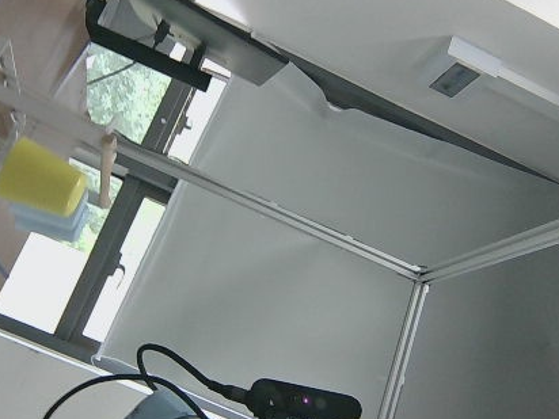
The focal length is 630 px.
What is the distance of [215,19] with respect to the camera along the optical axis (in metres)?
1.045

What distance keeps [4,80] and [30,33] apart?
3.32 inches

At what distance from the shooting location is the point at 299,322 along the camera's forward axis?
9.111 ft

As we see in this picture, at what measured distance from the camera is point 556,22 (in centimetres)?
241.0

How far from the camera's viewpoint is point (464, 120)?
124.88 inches

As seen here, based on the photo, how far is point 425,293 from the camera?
5.222 feet

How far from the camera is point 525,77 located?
272.4 cm

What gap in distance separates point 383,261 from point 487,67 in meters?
1.431

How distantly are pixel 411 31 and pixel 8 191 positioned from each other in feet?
7.546

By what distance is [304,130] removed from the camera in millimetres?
3147

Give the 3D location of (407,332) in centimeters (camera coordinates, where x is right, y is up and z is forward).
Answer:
(31.5, -30.4, 156.5)

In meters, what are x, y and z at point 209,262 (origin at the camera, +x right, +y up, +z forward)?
(-0.306, -0.232, 2.748)

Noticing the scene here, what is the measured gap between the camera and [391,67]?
9.837ft

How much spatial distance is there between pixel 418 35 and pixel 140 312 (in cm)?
166.5

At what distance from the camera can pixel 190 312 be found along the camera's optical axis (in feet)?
8.774

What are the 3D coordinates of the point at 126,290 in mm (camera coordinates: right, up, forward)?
(-644, -344, 2638)

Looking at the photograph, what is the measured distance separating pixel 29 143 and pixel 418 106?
2.713 meters
